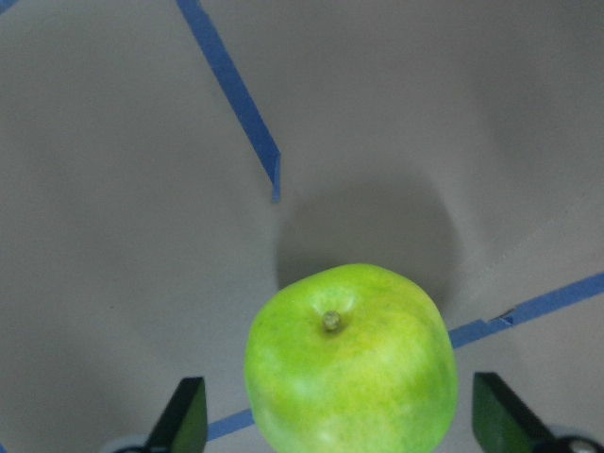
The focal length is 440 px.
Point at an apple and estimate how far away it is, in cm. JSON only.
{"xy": [351, 372], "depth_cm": 14.8}
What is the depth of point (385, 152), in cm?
19.1
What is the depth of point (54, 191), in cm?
21.6
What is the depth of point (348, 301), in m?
0.165
